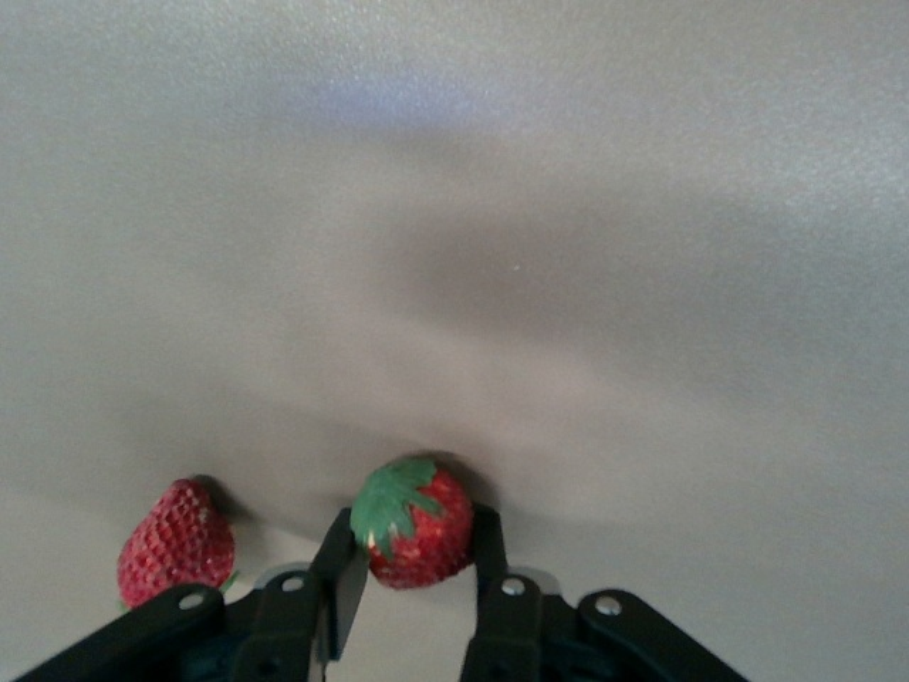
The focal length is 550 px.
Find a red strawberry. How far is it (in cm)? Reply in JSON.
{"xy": [412, 515], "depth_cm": 13.6}
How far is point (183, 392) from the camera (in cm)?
15.2
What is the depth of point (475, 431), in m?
0.145
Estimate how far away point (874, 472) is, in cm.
13.6
